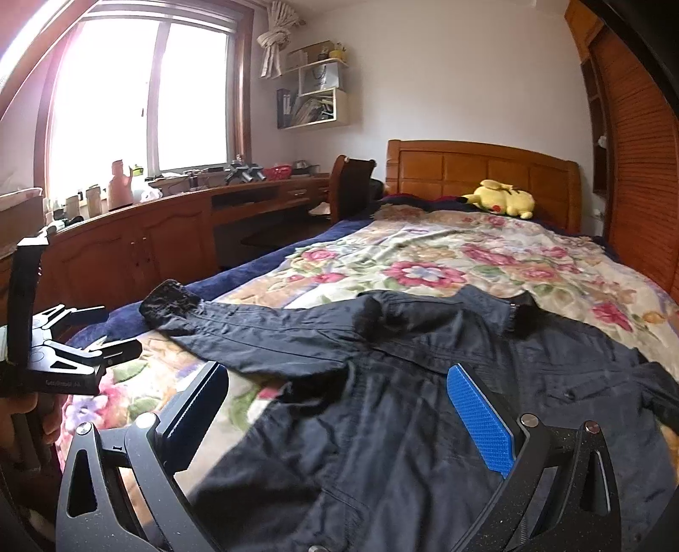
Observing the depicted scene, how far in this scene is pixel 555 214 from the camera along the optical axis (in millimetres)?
1282

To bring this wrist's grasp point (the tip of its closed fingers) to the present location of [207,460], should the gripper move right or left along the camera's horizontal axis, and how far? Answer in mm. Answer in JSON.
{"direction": "left", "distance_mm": 103}

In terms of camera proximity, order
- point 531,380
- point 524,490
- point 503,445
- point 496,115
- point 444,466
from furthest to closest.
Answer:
point 496,115
point 531,380
point 444,466
point 503,445
point 524,490

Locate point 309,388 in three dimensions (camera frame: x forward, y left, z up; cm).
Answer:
(24.0, 2.8, -8.6)

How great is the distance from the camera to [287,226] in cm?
155.0

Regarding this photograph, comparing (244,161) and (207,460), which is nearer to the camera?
(207,460)

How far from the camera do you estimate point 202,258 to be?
43.77 inches

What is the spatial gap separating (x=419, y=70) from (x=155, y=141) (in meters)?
1.870

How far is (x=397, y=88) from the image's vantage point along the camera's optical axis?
154.1 centimetres

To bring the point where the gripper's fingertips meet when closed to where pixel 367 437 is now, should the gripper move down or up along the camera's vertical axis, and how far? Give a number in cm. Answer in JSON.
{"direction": "down", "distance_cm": 7.4}

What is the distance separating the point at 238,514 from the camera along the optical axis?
0.119 metres

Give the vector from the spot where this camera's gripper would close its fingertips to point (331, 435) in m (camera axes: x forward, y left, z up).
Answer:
(0.063, 0.007, -0.073)

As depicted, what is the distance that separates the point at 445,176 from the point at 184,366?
1.820m

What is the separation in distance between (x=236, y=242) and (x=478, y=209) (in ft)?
4.615

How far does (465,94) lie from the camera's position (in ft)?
4.412

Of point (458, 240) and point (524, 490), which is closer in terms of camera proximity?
point (524, 490)

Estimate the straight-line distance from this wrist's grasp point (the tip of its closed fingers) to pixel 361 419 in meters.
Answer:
0.104

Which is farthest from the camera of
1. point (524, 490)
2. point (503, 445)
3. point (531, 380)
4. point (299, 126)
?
point (299, 126)

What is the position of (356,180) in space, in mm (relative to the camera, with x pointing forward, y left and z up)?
(1352, -93, 618)

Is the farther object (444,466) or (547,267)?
(547,267)

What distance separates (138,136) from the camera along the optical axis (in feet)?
3.321

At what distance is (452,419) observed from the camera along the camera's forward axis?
192 mm

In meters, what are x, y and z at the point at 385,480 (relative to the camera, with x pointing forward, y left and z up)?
(0.148, -0.031, -0.123)

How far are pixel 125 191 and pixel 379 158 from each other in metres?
1.713

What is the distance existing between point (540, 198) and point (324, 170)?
1697mm

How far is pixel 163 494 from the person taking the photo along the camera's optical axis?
0.038 meters

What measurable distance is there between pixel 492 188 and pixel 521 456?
1689 millimetres
